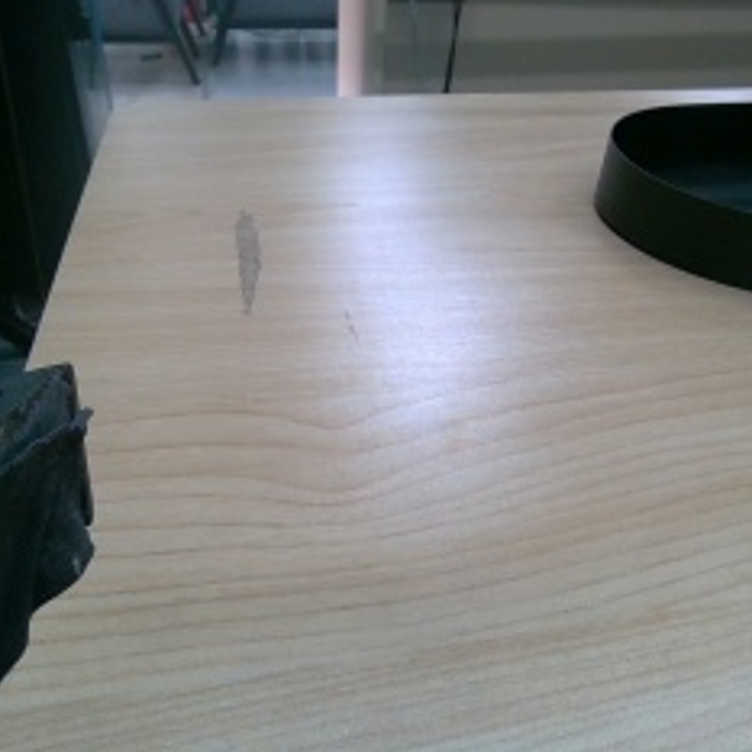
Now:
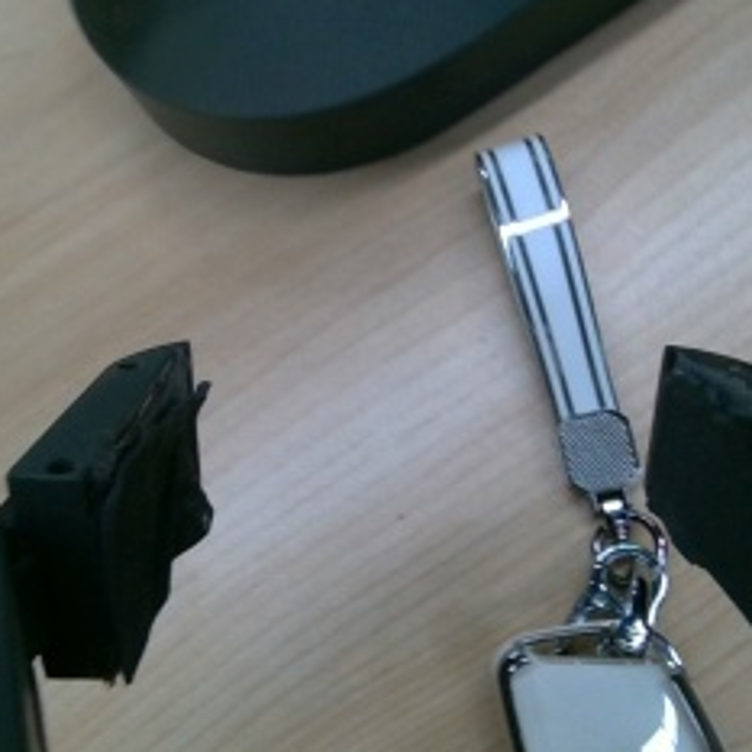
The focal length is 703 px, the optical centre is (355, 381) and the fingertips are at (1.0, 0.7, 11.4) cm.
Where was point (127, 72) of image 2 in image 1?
[636, 185]
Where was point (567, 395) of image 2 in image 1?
out of view
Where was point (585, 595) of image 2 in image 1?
out of view
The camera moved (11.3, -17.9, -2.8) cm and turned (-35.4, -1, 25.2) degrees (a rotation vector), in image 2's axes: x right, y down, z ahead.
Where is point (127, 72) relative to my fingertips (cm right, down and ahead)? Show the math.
In image 1: (636, 185)
Lens distortion: small
Corrected for the turn = (636, 185) rotated by (35.4, 1, -25.2) degrees = (514, -693)
Disparity in y = -693 - 72 = -765 px
Pixels from centre = -693 - 381 = -1074 px
Depth = (focal length * move down - pixels from centre * move ahead) / disparity = (703 * (-17.9) - (-1074) * (-2.8)) / (-765) = (-12583.7 - 3007.2) / (-765) = -15590.9 / (-765) = 20.4 cm
Right of the camera = (x - centre x) * depth / focal length = (127 - 355) * 20.4 / 703 = -6.6 cm
Down from the camera = (y - centre y) * depth / focal length = (72 - 381) * 20.4 / 703 = -9.0 cm
From the fingertips = (right, down, depth) - fingertips = (-6.6, -9.0, 20.4) - (1.0, 0.7, 11.4) = (-7.6, -9.7, 9.0) cm
Between the fingers? no
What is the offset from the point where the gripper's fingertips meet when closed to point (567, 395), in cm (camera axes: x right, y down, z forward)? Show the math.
In image 1: out of view, so can't triangulate
Depth: about 16.3 cm
Right of the camera = (x - centre x) * depth / focal length = (567 - 355) * 16.3 / 703 = 4.9 cm
Down from the camera = (y - centre y) * depth / focal length = (395 - 381) * 16.3 / 703 = 0.3 cm
From the fingertips = (right, down, depth) - fingertips = (4.9, 0.3, 16.3) - (1.0, 0.7, 11.4) = (3.9, -0.4, 4.9) cm
Between the fingers? no
